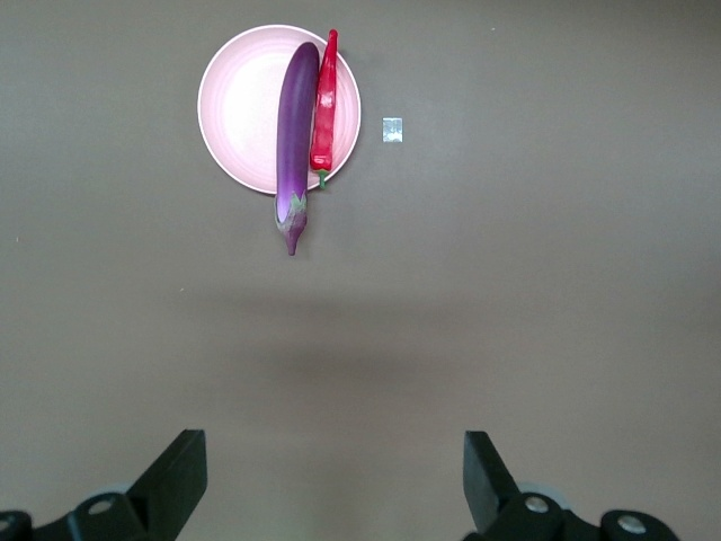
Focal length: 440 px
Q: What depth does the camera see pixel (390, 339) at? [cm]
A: 59.7
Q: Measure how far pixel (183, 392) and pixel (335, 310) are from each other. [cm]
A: 24.4
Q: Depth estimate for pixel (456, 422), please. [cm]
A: 61.8
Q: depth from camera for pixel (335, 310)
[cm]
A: 58.9
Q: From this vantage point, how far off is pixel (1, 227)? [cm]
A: 56.5
